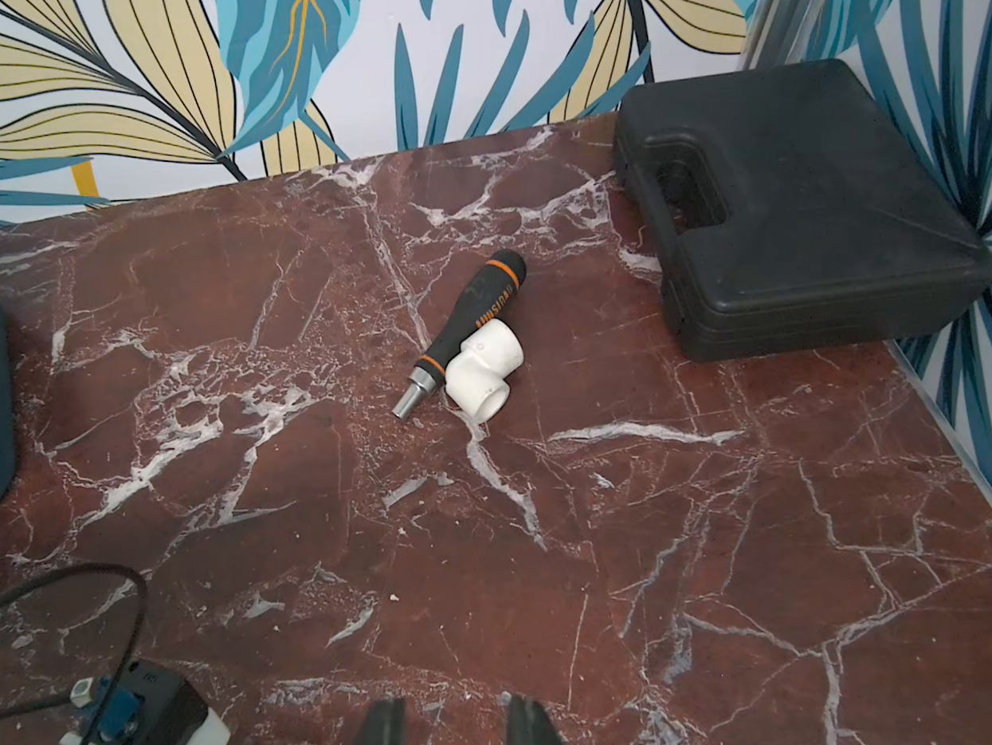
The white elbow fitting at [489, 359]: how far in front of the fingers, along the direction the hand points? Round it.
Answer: 29 centimetres in the pointing direction.
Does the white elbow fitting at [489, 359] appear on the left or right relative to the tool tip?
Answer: Right.
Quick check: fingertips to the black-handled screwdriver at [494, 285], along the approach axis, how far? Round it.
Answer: 34 centimetres ahead.
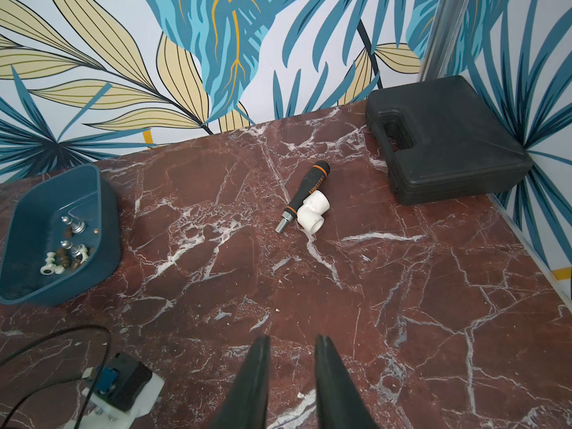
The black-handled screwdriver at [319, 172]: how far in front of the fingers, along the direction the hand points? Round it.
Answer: 36 centimetres in the pointing direction.
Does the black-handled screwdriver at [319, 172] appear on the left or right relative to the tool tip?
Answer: Right.
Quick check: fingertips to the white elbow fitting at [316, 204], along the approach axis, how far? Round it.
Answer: 30 centimetres ahead.
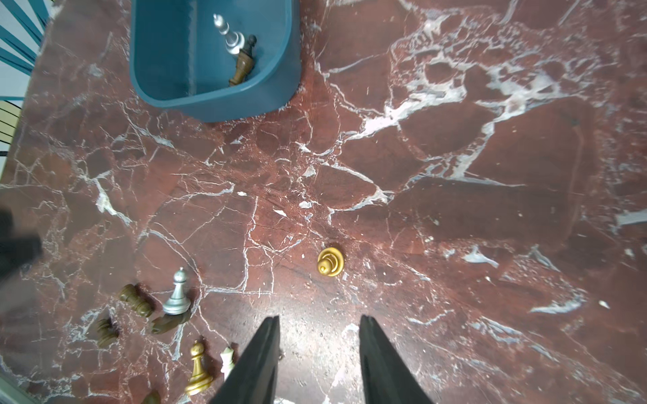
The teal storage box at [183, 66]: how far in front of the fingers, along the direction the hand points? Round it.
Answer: 24 centimetres in the pointing direction.
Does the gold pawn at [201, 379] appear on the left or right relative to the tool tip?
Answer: Left.
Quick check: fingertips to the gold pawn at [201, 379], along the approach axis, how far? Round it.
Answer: 6 centimetres ahead.
